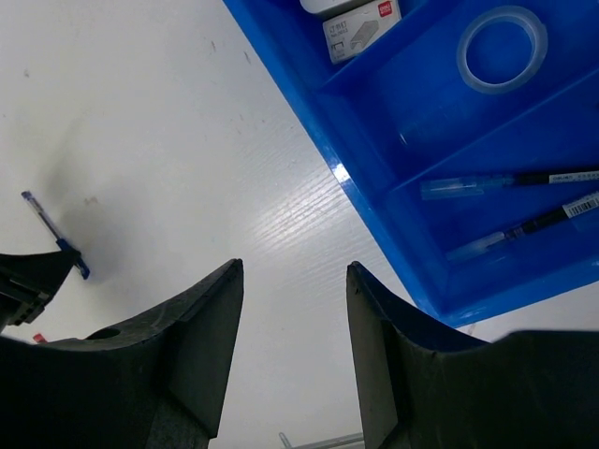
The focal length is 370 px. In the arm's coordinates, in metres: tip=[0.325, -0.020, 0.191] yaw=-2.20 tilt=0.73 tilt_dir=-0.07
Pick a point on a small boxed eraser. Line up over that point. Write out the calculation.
Small boxed eraser: at (360, 30)
Going straight down, the gripper lands at: (361, 218)
Gap right in the picture ≈ -0.024 m
Gap up in the picture ≈ 0.119 m
Picture right, in the arm's axes = (cos(yaw), sin(yaw)) = (cos(-2.20), sin(-2.20)) = (-0.589, -0.808)
Picture up, in the arm's axes = (-sin(yaw), cos(yaw)) = (0.808, -0.589)
Move = gap right × picture right + gap up × picture up = -0.024 × (-0.589, -0.808) + 0.119 × (0.808, -0.589) = (0.110, -0.051) m
New position = tip + move = (0.325, -0.020) + (0.110, -0.051) = (0.435, -0.071) m
Distance to move = √(0.110² + (-0.051)²) = 0.121 m
Lined up already (within 0.02 m)? 0.121 ≥ 0.02, so no
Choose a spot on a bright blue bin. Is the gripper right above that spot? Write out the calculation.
Bright blue bin: at (290, 65)
Going straight down, the gripper lands at: (361, 218)
Gap right in the picture ≈ -0.050 m
Gap up in the picture ≈ 0.091 m
Picture right, in the arm's axes = (cos(yaw), sin(yaw)) = (cos(-2.20), sin(-2.20)) = (-0.589, -0.808)
Picture up, in the arm's axes = (-sin(yaw), cos(yaw)) = (0.808, -0.589)
Move = gap right × picture right + gap up × picture up = -0.050 × (-0.589, -0.808) + 0.091 × (0.808, -0.589) = (0.103, -0.013) m
New position = tip + move = (0.325, -0.020) + (0.103, -0.013) = (0.428, -0.033) m
Distance to move = √(0.103² + (-0.013)²) = 0.104 m
Lined up (within 0.02 m)? 0.104 ≥ 0.02, so no
